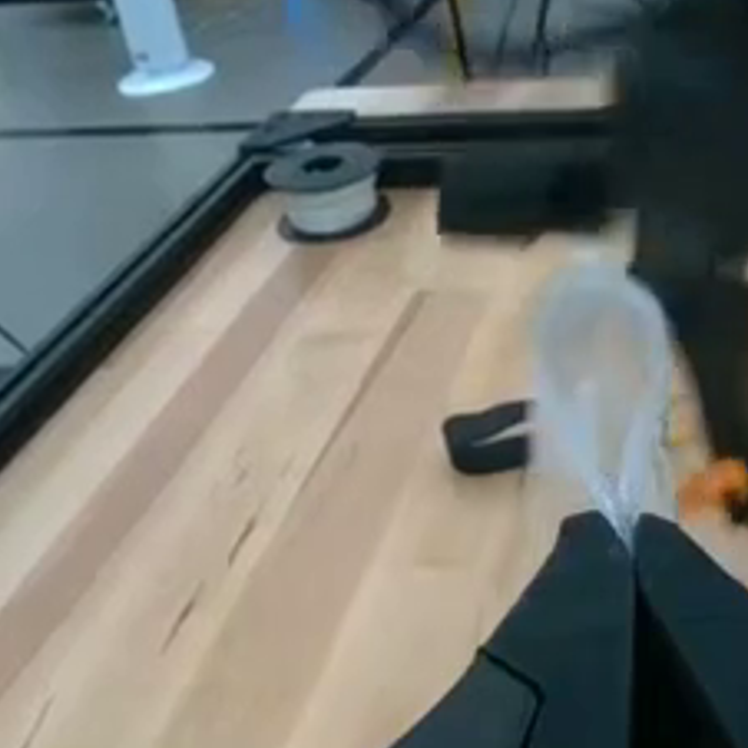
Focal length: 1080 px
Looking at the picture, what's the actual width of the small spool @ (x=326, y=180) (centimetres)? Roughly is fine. 5 cm
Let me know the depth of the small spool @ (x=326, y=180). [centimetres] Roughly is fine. 61 cm
